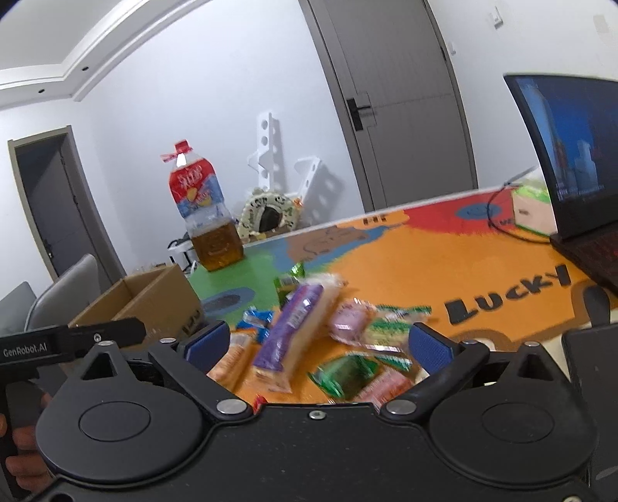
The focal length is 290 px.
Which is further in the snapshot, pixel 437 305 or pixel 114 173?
pixel 114 173

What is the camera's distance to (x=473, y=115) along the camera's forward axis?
4.868 feet

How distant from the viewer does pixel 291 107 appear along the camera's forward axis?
1.783 m

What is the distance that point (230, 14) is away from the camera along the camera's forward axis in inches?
58.75

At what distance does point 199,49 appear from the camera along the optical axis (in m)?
1.631

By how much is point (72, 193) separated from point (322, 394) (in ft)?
10.160

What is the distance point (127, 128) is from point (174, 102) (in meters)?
0.565

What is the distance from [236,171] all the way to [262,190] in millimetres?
452

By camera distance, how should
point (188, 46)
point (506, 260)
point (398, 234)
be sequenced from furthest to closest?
point (188, 46)
point (398, 234)
point (506, 260)

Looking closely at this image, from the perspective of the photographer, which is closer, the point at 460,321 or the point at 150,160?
the point at 460,321

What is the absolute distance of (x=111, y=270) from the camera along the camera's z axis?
237.0cm

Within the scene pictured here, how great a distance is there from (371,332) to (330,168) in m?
1.799

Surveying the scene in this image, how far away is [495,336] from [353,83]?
1878 mm

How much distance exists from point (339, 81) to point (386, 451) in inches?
79.23

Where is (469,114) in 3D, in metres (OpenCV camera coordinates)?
(0.992, -0.919, 1.540)

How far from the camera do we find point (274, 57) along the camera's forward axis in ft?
5.363

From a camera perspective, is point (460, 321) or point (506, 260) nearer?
point (460, 321)

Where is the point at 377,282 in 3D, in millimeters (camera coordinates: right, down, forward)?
(80, 37, 377)

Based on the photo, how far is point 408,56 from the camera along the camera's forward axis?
151.7cm

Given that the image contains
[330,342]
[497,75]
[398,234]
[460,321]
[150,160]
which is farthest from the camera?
[150,160]

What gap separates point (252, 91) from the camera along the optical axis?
5.752 ft

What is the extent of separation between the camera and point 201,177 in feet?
1.786

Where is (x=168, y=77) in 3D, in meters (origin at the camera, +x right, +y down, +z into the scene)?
(-1.180, -1.403, 1.739)
